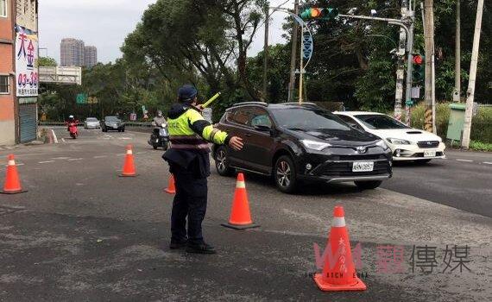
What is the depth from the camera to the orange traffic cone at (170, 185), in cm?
946.5
